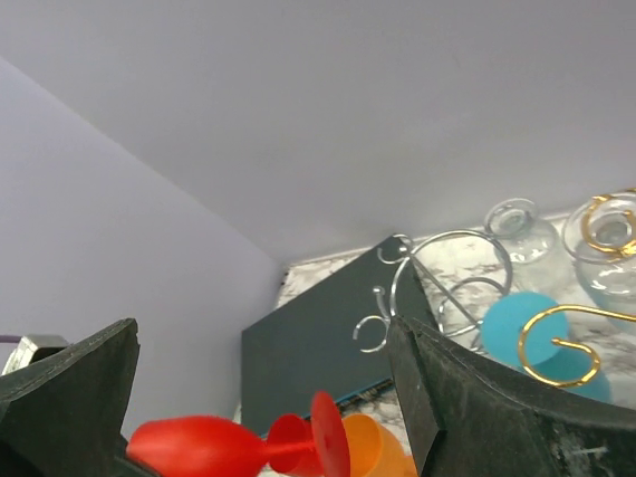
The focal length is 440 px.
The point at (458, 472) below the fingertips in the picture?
yep
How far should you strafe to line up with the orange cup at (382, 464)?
right by 0.125 m
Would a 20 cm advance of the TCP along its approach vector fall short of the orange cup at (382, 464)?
nope
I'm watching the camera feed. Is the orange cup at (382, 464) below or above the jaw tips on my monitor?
below
